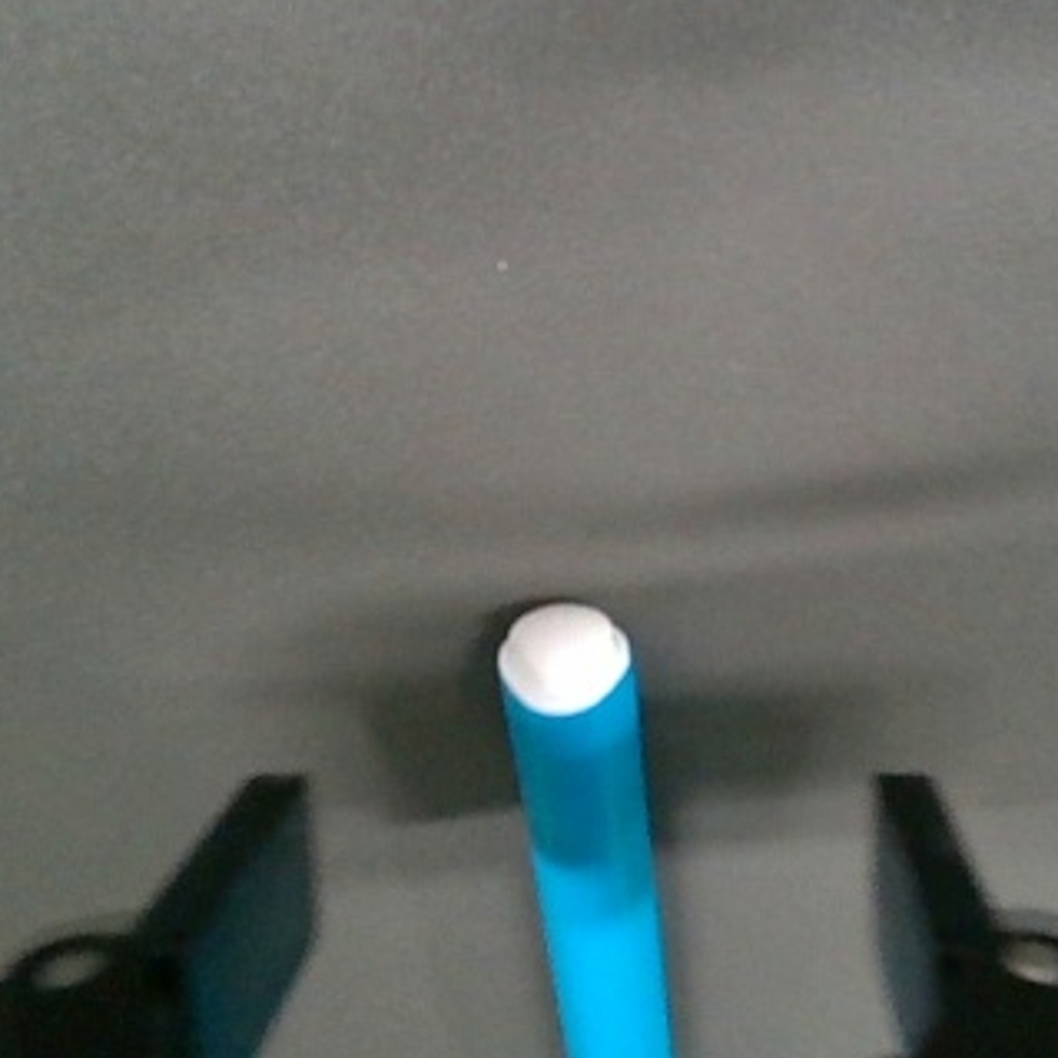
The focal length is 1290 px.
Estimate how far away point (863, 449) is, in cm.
13.8
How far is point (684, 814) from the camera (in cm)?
16.5
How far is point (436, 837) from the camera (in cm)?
16.6
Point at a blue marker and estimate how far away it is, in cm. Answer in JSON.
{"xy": [562, 655], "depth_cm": 14.1}
